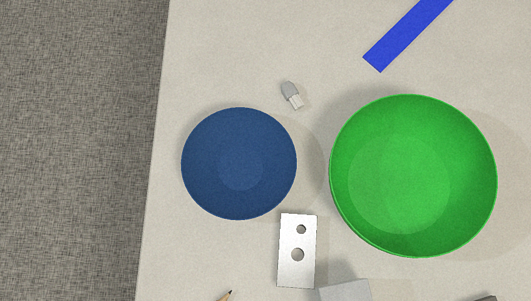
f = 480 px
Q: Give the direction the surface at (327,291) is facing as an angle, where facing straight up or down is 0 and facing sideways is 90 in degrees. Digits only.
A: 0
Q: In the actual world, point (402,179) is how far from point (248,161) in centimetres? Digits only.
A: 16.7
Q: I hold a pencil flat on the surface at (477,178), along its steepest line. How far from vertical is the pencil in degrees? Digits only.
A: 24
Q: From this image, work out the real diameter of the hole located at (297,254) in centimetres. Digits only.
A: 1.4
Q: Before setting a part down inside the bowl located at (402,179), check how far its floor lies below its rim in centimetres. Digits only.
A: 5.3
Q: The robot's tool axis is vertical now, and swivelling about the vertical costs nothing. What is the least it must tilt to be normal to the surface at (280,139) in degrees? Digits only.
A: 43
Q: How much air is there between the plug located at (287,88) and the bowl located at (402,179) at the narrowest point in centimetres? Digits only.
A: 6.1
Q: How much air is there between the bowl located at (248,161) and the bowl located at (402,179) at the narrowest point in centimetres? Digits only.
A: 3.3
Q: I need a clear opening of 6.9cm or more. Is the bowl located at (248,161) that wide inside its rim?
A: Yes.
